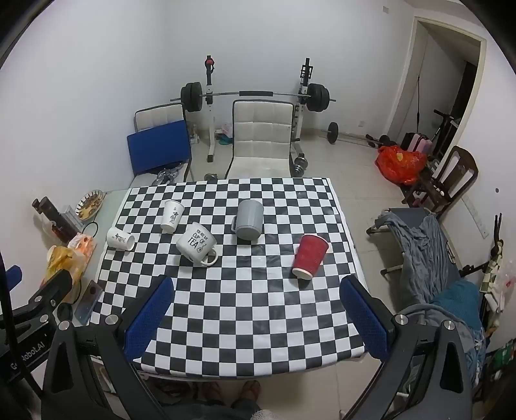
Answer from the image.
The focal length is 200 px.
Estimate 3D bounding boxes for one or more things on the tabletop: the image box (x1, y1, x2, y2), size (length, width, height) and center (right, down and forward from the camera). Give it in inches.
1. white ceramic mug: [176, 222, 219, 267], [3.9, 3.6, 3.7], [-6.6, 4.3, 21.7] in
2. red paper cup: [292, 234, 329, 280], [4.4, 3.1, 3.3], [5.7, 5.6, 21.6] in
3. gray mug: [231, 199, 264, 241], [4.1, 3.9, 3.1], [-1.3, 1.5, 24.8] in
4. white ceramic mug: [161, 200, 184, 233], [3.6, 2.5, 2.7], [-11.4, 1.1, 24.9] in

